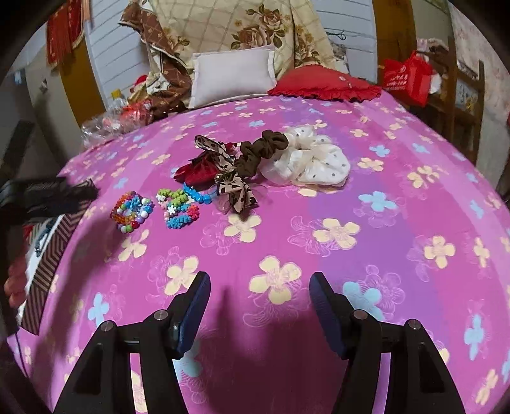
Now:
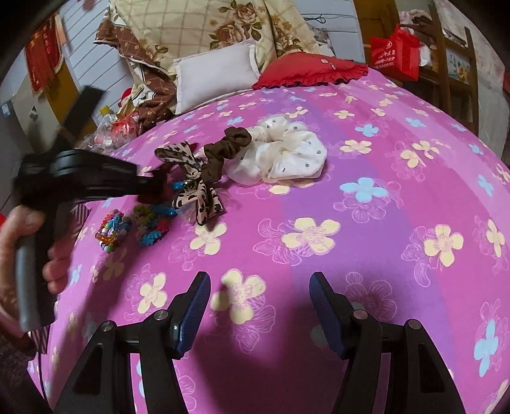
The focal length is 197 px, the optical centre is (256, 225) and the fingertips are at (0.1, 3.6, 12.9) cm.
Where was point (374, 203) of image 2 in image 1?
[386, 213]
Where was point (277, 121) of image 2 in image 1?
[305, 131]
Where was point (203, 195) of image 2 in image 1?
[243, 187]
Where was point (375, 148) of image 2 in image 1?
[386, 167]
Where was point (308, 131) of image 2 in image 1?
[333, 145]
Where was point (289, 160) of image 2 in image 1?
[319, 168]
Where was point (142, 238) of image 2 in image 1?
[168, 221]
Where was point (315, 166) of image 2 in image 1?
[340, 177]
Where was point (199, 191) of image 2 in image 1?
[239, 183]
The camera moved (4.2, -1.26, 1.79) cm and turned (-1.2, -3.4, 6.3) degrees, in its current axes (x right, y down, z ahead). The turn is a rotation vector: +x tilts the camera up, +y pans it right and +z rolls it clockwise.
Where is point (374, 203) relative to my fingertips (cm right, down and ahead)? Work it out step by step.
Match in image 1: (386, 213)
Lens distortion: too large to triangulate
Estimated depth ≈ 15.0 cm
Right of the camera ≈ 10.3 cm
Down from the camera ≈ -2.0 cm
From the fingertips = (right, down, depth) - fingertips = (10.3, -2.0, 15.0) - (0.1, 3.6, 12.9) = (10.2, -5.6, 2.1) cm
Between the fingers? no
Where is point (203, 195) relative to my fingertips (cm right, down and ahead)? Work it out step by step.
Match in image 1: (243, 187)
Lens distortion: small
With the camera's turn undone = (243, 187) rotated by (1.2, 3.4, -6.3) degrees = (250, 184)
Shift in x = 250 - 203 = 47 px
Pixels from centre = 250 - 256 = -6 px
Depth = (focal length * move right - pixels from centre * move ahead) / shift = (197 * 4.2 - (-6) * 1.79) / 47 = (827.4 - (-10.74)) / 47 = 838.14 / 47 = 17.8 cm
Right of the camera ≈ -5.0 cm
Down from the camera ≈ -2.8 cm
From the fingertips = (right, down, depth) - fingertips = (-5.0, -2.8, 17.8) - (0.1, 3.6, 12.9) = (-5.1, -6.4, 4.9) cm
Between the fingers? no
